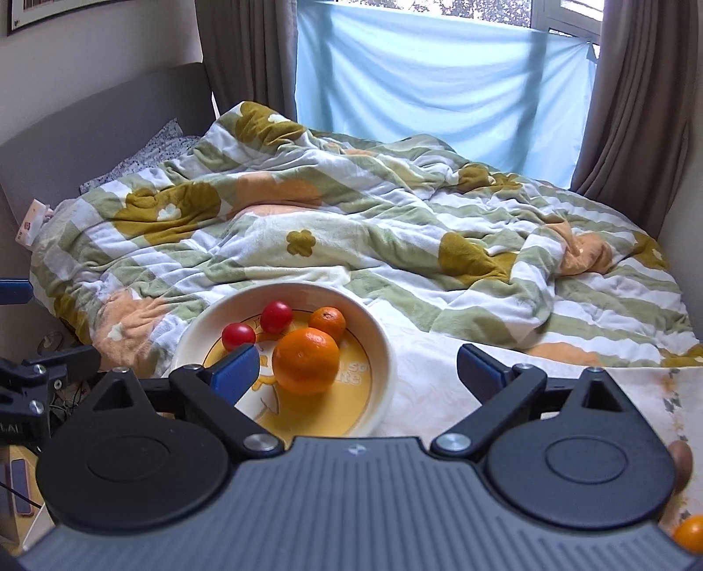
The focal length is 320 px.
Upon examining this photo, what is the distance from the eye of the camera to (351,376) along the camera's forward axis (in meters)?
0.274

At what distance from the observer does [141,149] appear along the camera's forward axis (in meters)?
0.986

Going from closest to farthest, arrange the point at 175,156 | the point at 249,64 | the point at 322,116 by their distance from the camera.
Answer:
the point at 175,156 < the point at 249,64 < the point at 322,116

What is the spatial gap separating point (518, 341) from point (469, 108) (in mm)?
1057

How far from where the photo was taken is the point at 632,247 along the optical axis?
27.89 inches

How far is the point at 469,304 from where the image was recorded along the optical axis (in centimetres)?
52.5

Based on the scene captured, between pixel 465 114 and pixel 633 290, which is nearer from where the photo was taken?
pixel 633 290

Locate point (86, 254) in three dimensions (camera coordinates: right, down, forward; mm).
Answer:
(-674, -39, 618)

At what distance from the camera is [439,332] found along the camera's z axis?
19.44 inches

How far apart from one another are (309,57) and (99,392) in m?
1.542

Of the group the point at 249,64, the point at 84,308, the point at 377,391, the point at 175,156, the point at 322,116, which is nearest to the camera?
the point at 377,391

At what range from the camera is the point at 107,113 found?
2.690 ft

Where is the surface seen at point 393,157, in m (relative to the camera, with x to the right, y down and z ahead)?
(0.128, -0.377, 1.048)

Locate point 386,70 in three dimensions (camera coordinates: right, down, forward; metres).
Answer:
(0.131, -0.832, 1.184)

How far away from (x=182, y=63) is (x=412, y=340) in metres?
1.540

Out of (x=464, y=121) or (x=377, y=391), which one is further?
(x=464, y=121)

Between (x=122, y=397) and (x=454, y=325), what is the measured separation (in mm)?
475

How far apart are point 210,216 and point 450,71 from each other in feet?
3.439

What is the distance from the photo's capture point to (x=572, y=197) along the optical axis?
947mm

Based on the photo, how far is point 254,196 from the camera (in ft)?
2.634

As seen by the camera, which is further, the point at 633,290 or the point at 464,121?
the point at 464,121

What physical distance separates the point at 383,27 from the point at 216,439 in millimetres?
1441

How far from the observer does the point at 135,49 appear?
86.3 centimetres
